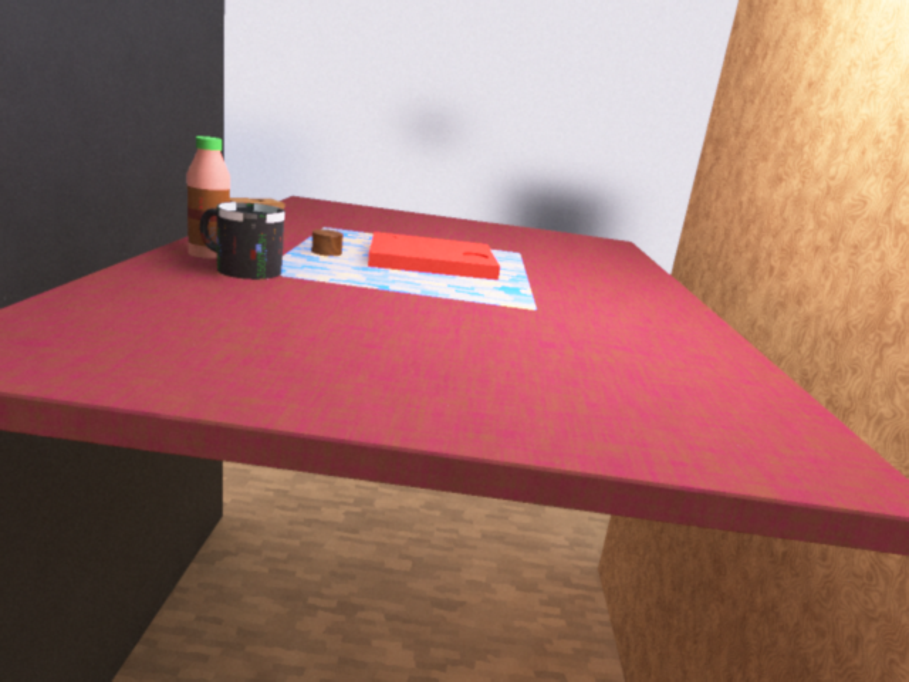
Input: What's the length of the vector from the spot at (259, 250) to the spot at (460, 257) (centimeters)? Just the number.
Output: 29
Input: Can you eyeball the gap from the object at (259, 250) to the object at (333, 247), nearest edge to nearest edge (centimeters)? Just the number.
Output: 10
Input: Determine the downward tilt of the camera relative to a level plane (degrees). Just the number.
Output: 20
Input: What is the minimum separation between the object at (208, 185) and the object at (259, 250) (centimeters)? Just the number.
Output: 1
